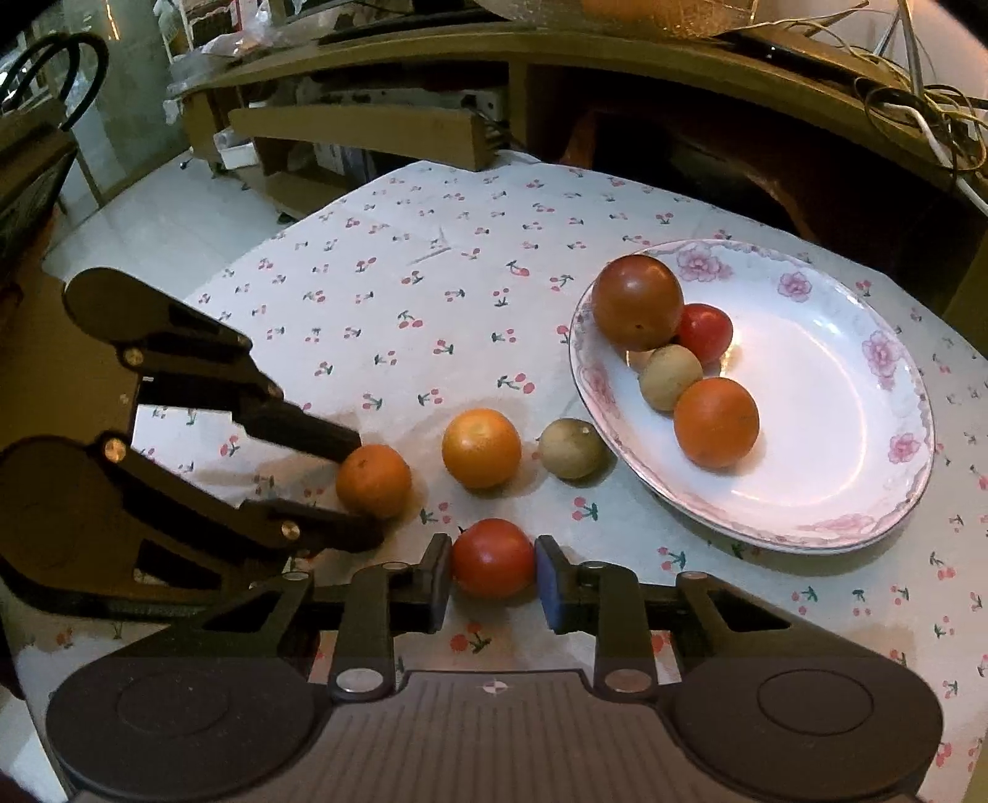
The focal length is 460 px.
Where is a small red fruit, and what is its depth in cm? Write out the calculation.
Location: (492, 558)
Opposite edges: (493, 518), (493, 600)
Size in pixels = 600 − 518 = 82 px
Physical size ≈ 2.6 cm
Distance from the camera = focal length × physical size ÷ size in pixels = 460 × 2.6 ÷ 82 = 14.6 cm
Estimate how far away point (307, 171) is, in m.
0.768
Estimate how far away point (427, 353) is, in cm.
24.2
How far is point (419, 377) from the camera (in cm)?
23.2
